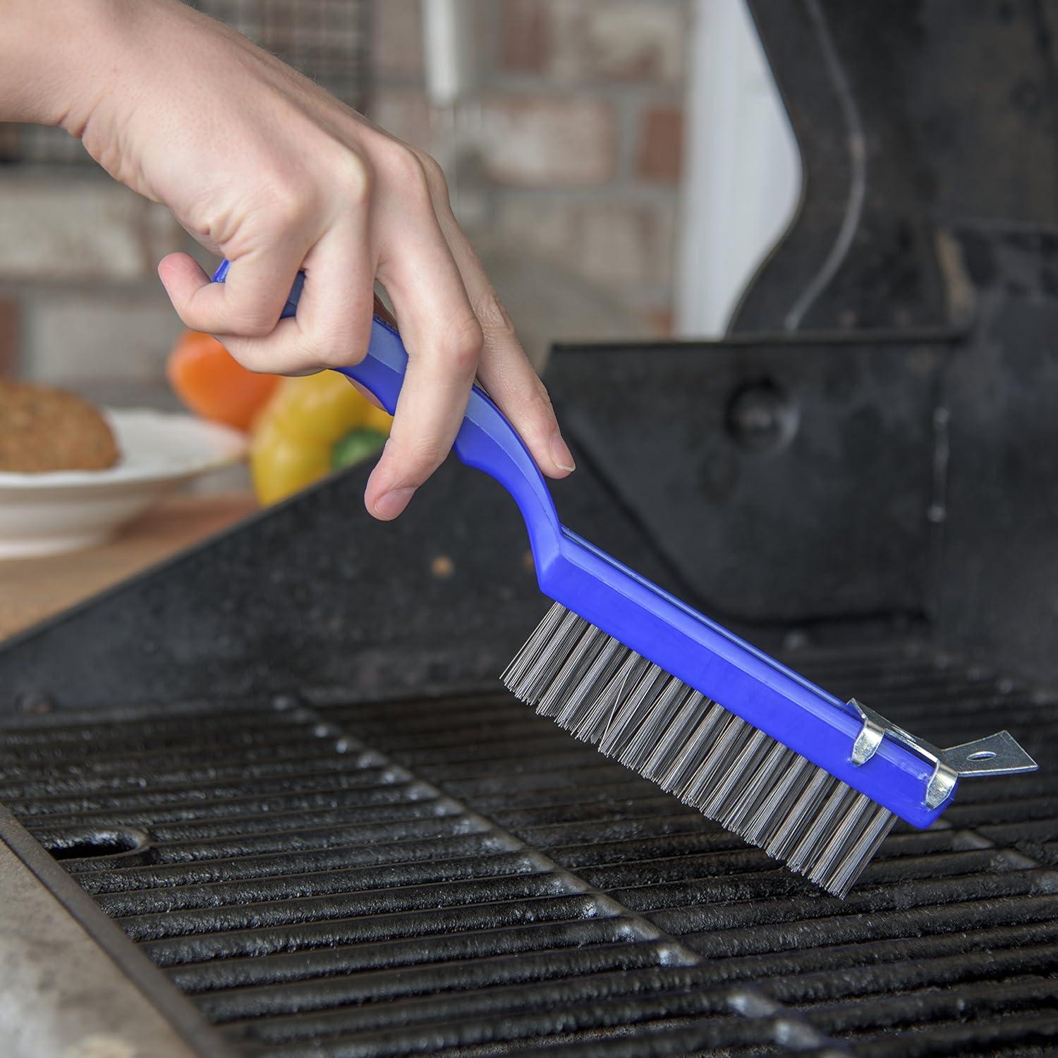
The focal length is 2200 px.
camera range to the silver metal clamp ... 637 mm
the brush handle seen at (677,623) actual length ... 263 mm
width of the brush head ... 30 mm
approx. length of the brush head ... 126 mm
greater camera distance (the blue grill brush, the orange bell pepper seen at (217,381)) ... The orange bell pepper
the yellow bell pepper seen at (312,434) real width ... 74 mm
